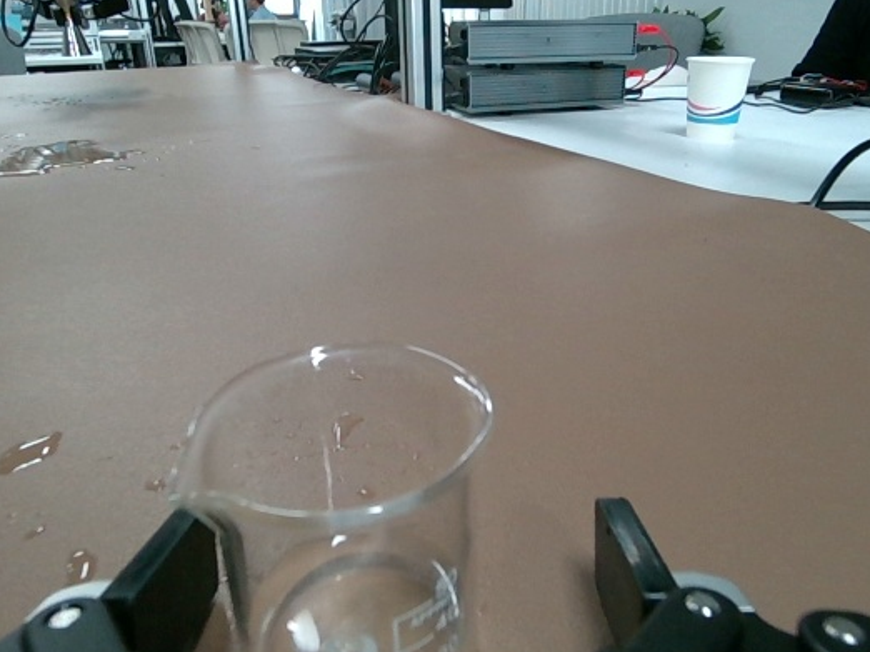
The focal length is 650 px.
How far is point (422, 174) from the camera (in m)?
0.519
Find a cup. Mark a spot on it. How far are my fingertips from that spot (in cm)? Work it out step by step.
Where the fingertips would meet: pixel (407, 507), depth ≈ 16.4 cm
Cup: pixel (325, 466), depth ≈ 18.7 cm
Forward = object depth - fingertip depth = 18.7 - 16.4 = 2.3 cm
Right of the fingertips ≈ -2.5 cm
Down from the fingertips ≈ -0.4 cm
Distance = sqrt(forward^2 + right^2 + down^2) = sqrt(2.3^2 + (-2.5)^2 + (-0.4)^2) = 3.4 cm
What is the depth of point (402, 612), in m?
0.138
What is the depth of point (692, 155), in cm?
62.7
